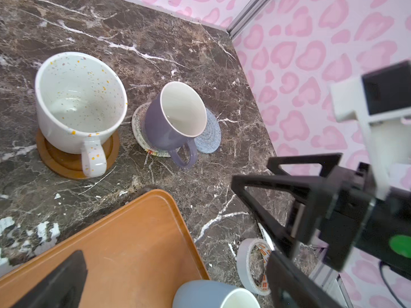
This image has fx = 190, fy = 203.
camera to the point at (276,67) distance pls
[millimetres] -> around 648 mm
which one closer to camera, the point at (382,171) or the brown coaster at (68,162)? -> the point at (382,171)
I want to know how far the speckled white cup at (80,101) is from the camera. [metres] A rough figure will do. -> around 0.25 m
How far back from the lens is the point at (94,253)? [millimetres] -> around 230 mm
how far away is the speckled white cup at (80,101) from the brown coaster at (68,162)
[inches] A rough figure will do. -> around 3 in
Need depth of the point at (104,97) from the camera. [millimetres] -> around 241 mm
